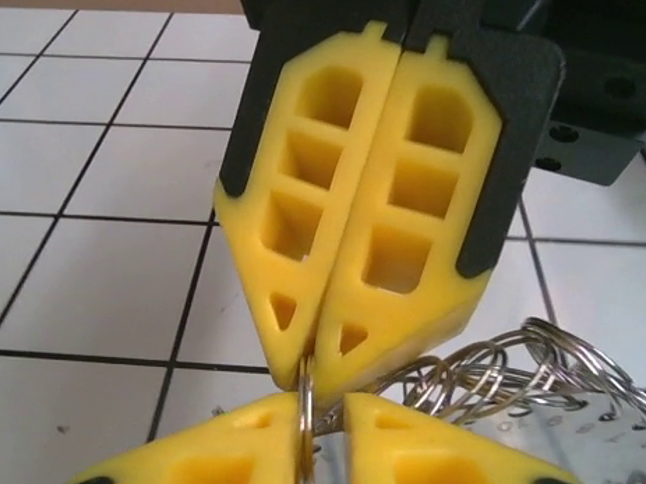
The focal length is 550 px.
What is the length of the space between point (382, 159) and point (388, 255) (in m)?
0.018

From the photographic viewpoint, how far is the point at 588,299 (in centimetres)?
31.4

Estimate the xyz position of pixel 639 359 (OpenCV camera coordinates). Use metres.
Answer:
(0.164, 0.060, 0.288)

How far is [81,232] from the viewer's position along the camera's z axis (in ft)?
1.133

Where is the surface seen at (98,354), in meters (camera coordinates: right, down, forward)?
(-0.116, 0.058, 0.286)

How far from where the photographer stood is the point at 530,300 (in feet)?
1.026

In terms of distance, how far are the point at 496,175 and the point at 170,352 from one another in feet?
0.774

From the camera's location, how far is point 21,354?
0.286 m

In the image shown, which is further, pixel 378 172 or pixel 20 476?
pixel 20 476

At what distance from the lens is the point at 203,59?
48.9cm

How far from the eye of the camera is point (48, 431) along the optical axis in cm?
25.9

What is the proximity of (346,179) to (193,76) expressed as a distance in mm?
413

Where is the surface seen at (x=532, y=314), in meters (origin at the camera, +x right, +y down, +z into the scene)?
(0.115, 0.040, 0.307)

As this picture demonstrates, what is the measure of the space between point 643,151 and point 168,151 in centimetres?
35.1

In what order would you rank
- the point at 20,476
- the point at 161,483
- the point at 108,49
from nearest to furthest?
the point at 161,483 < the point at 20,476 < the point at 108,49

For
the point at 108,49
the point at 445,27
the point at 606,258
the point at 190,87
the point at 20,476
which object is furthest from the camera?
the point at 108,49

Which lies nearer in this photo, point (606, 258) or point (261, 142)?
point (261, 142)

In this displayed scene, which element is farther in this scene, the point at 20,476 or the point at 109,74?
the point at 109,74

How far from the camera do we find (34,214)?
1.166ft

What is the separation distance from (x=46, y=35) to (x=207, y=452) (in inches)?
21.98

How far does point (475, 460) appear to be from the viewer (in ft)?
0.234

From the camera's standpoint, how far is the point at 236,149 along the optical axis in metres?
0.101
